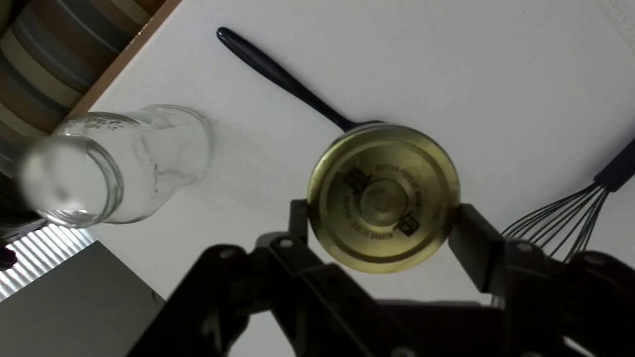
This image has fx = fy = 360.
breadth of the gold lid at (382, 199): 65 millimetres.
